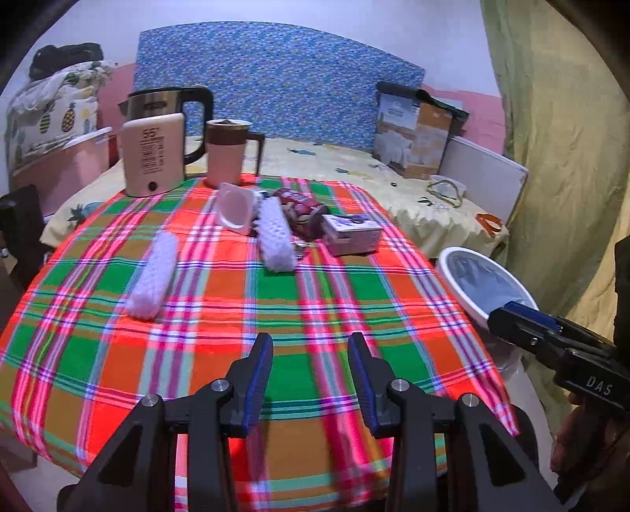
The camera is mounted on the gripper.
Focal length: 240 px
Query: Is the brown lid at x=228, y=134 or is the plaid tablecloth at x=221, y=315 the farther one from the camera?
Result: The brown lid is further.
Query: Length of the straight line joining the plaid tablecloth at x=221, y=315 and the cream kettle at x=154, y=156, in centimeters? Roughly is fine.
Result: My estimate is 36 cm.
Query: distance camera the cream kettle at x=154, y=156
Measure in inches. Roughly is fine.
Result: Close to 13 in.
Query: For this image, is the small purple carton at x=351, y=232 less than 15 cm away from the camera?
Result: No.
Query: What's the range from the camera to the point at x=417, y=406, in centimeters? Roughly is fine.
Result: About 6 cm from the camera.
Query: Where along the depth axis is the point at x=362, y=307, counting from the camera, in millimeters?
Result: Approximately 248 mm.
